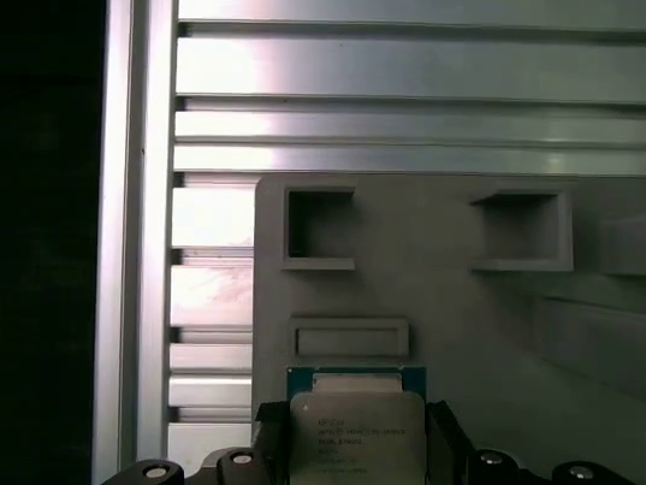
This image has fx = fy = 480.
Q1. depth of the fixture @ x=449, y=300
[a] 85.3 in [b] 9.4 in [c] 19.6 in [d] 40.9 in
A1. [b]

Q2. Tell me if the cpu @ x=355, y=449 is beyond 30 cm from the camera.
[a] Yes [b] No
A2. [b]

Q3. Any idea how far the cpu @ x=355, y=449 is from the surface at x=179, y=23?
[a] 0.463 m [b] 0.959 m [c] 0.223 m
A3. [c]

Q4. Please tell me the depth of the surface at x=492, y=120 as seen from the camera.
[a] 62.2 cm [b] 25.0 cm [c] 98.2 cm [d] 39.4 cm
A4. [b]

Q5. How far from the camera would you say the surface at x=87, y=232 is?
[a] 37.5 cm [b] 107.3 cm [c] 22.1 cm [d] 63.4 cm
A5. [b]

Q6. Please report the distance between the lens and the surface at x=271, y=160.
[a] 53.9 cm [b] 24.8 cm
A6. [b]

